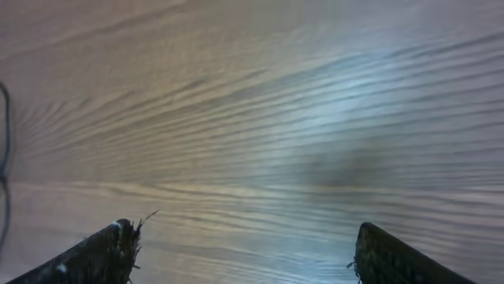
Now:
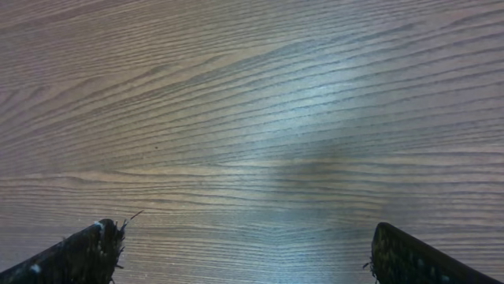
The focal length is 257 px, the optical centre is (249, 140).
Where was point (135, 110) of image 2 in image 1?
[175, 124]
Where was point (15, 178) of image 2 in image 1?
[63, 184]
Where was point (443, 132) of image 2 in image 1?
out of view
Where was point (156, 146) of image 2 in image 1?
[194, 162]
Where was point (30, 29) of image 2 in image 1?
[81, 43]
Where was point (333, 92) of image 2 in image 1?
[392, 114]
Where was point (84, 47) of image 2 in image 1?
[128, 60]
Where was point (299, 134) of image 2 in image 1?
[350, 159]
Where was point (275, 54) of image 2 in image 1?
[325, 70]
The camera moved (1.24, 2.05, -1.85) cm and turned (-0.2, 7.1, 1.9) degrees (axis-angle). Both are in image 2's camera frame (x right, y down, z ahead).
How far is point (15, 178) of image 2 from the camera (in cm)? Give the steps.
In image 1: (63, 184)
Lens distortion: small
Without the rotation = (63, 184) rotated by (0.2, -7.1, -1.9) degrees = (11, 195)
Disparity in y = 195 − 178 = 17 px
Pixels from centre = 195 − 140 = 55 px
Depth = (focal length × move down − pixels from centre × move ahead) ÷ disparity = (257 × 2.05 − 55 × (-1.85)) ÷ 17 = (526.85 − (-101.75)) ÷ 17 = 628.6 ÷ 17 = 37.0 cm
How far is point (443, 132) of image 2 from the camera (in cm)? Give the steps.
In image 1: out of view, so can't triangulate
Estimated depth ≈ 23.2 cm
